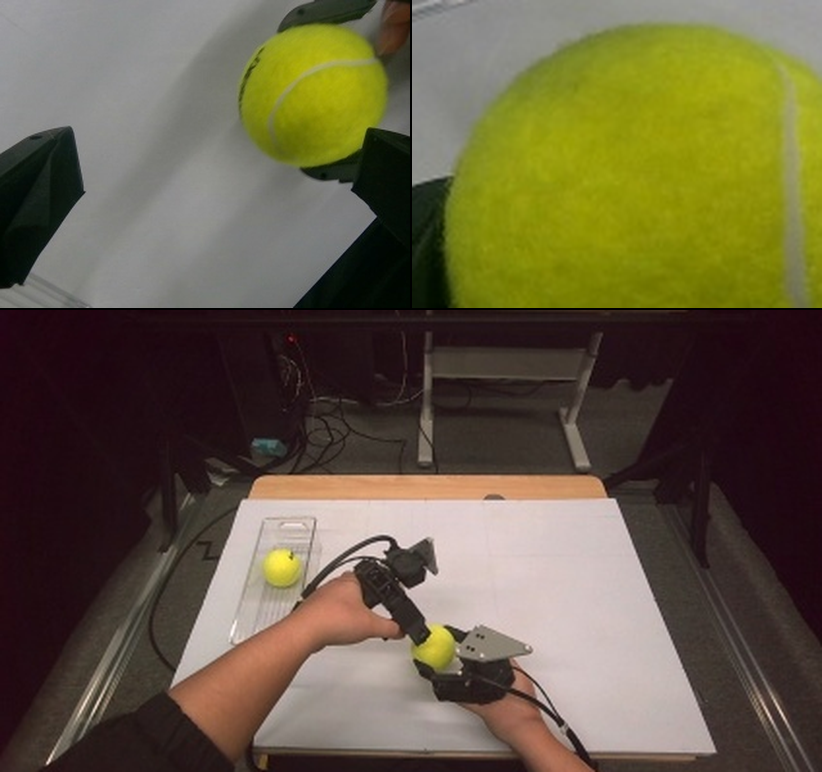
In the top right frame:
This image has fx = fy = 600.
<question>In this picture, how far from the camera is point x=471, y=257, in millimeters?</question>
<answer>58 millimeters</answer>
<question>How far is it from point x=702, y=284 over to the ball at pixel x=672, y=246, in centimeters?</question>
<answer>0.4 centimeters</answer>
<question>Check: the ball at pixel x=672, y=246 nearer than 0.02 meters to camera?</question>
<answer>No</answer>
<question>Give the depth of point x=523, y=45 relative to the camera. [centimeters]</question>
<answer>25.6 centimeters</answer>
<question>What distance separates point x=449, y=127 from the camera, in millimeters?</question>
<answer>210 millimeters</answer>
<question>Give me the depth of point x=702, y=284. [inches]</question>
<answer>2.0 inches</answer>
